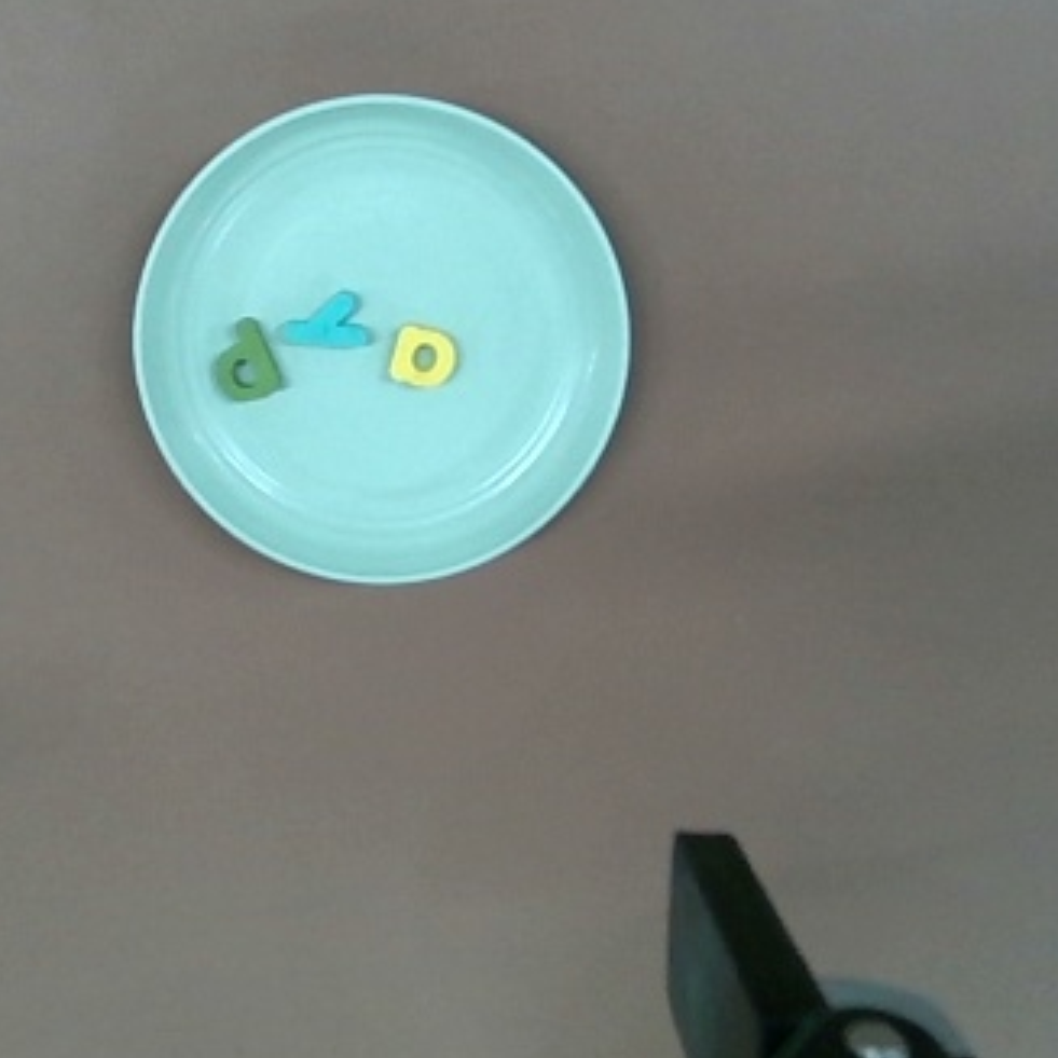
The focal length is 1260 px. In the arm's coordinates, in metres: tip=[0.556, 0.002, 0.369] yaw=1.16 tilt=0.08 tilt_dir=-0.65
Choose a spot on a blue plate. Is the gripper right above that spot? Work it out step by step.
Blue plate: at (383, 334)
Spot straight below the gripper: (377, 377)
Error right in the picture ≈ 0.003 m
Error up in the picture ≈ 0.019 m
Picture right, in the arm's axes = (cos(yaw), sin(yaw)) = (cos(1.16), sin(1.16)) = (0.399, 0.917)
Picture up, in the arm's axes = (-sin(yaw), cos(yaw)) = (-0.917, 0.399)
Move = error right * picture right + error up * picture up = 0.003 * (0.399, 0.917) + 0.019 * (-0.917, 0.399) = (-0.016, 0.010) m
Target = tip + move = (0.556, 0.002) + (-0.016, 0.010) = (0.540, 0.012) m
Distance to move = sqrt((-0.016)^2 + 0.010^2) = 0.019 m
Lined up (within 0.02 m)? 0.019 < 0.02, so yes
